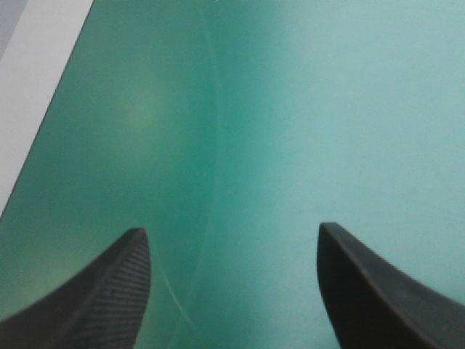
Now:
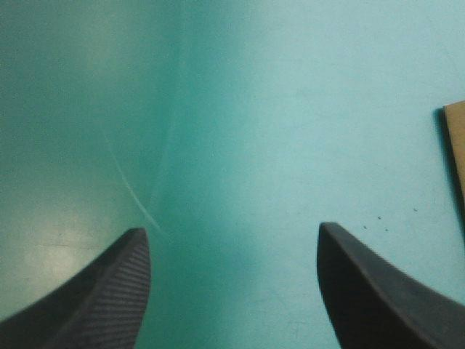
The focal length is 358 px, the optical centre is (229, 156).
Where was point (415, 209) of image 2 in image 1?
hidden
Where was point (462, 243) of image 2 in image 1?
out of view
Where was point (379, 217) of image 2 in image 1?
hidden
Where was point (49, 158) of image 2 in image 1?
hidden
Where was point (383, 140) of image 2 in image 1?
[385, 253]
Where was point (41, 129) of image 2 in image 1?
[96, 236]
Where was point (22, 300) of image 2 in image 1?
out of view
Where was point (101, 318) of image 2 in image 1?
on the gripper
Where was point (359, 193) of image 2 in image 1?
hidden
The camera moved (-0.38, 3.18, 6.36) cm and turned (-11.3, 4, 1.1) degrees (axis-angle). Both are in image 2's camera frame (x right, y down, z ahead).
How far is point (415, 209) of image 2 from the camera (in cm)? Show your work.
Match in image 1: hidden, so can't triangulate
Depth by eye ≈ 28.5 cm
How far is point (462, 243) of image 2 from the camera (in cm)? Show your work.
Match in image 1: out of view, so can't triangulate
Depth by eye ≈ 28.0 cm
